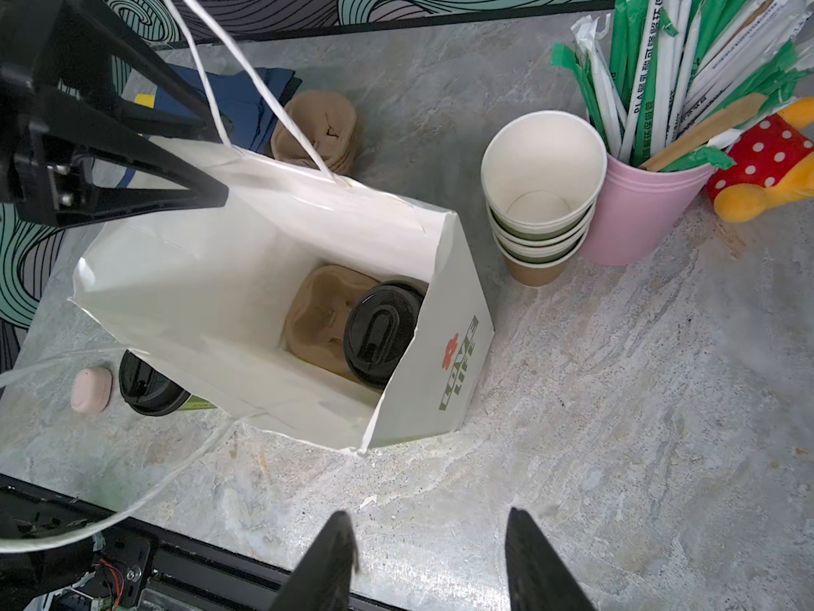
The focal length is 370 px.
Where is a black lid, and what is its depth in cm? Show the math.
Position in the image: (380, 330)
Opposite edges: (354, 375), (404, 282)
Size in the image = √((404 - 354)² + (375 - 282)²) = 106 px
Actual size ≈ 8.2 cm
Depth = focal length × actual size / size in the image = 370 × 8.2 / 106 = 28.6 cm
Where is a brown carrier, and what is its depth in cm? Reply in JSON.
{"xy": [311, 319], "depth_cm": 38.4}
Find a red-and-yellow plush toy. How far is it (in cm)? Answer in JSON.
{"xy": [778, 158], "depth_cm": 34.5}
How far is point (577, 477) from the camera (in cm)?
37.0
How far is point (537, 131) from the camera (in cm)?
29.4
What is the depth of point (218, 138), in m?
0.241
